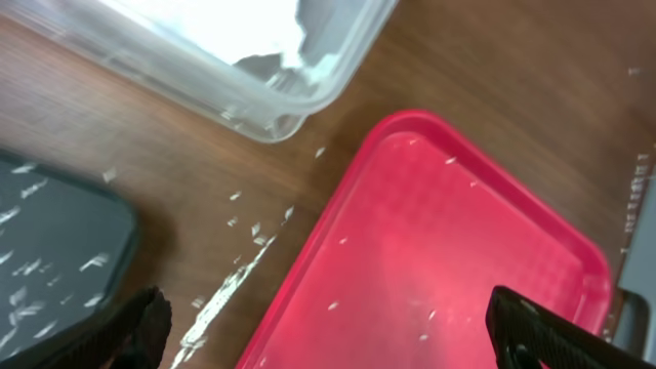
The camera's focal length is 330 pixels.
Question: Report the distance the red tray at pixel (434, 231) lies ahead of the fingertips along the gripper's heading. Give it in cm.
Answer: 15 cm.

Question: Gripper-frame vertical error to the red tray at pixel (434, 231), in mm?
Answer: Down by 78 mm.

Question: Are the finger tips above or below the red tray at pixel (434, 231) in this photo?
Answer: Below.

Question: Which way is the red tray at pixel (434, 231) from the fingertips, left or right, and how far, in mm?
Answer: Right by 85 mm.

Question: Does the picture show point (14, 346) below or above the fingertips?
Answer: Below.

